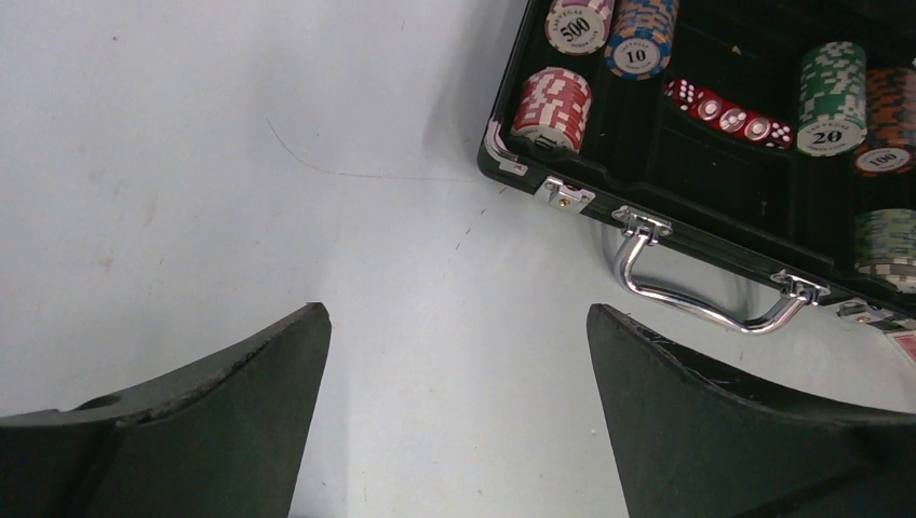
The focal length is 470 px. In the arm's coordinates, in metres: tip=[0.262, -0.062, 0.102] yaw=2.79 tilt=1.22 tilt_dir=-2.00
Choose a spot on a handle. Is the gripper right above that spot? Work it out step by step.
Handle: pixel (644, 227)
Spot straight below the gripper: (417, 354)
Error right in the image: about 0.118 m
Error up in the image: about 0.067 m
Image right, in the arm's axes = (cos(yaw), sin(yaw)) = (cos(2.79), sin(2.79)) = (-0.939, 0.344)
Image up, in the arm's axes = (-sin(yaw), cos(yaw)) = (-0.344, -0.939)
Move = error right * image right + error up * image up = 0.118 * (-0.939, 0.344) + 0.067 * (-0.344, -0.939) = (-0.134, -0.022) m
New position = tip + move = (0.262, -0.062) + (-0.134, -0.022) = (0.128, -0.084) m
Length of the move = sqrt((-0.134)^2 + (-0.022)^2) = 0.136 m
Lined up (within 0.02 m)? 0.136 >= 0.02, so no
